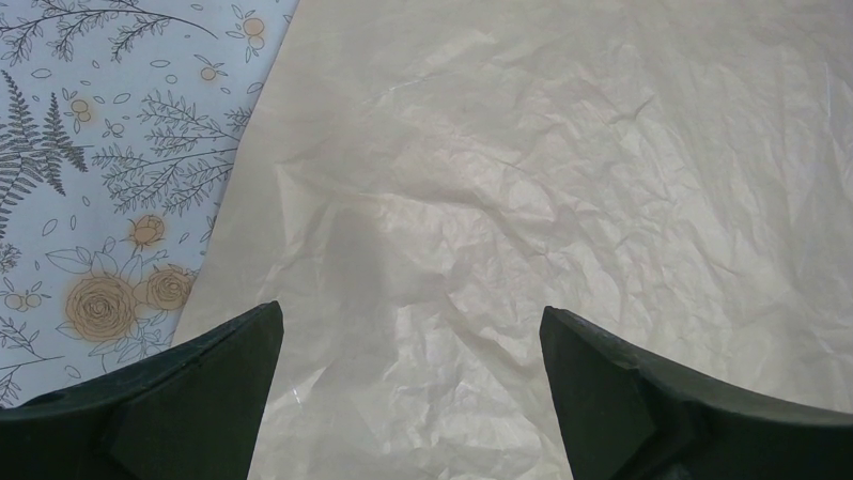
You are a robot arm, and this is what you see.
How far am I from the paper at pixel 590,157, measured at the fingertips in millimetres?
248 millimetres

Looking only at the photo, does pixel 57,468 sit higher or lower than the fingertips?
lower

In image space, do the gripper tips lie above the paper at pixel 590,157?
no

